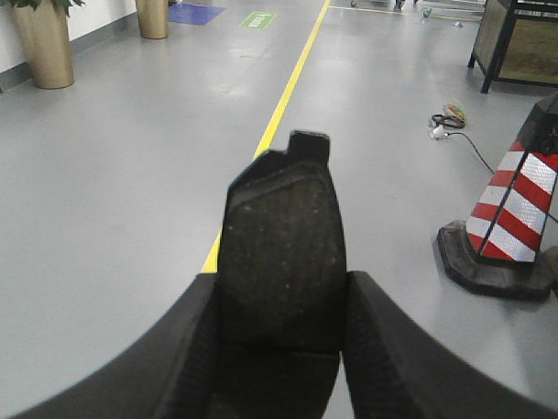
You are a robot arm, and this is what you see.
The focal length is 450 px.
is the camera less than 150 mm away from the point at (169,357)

yes

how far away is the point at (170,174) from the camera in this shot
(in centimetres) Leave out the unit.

212.8

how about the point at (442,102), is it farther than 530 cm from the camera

no

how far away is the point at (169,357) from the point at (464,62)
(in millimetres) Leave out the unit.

4353

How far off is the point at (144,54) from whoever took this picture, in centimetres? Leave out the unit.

362.8

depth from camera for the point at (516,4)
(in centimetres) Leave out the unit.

293.9

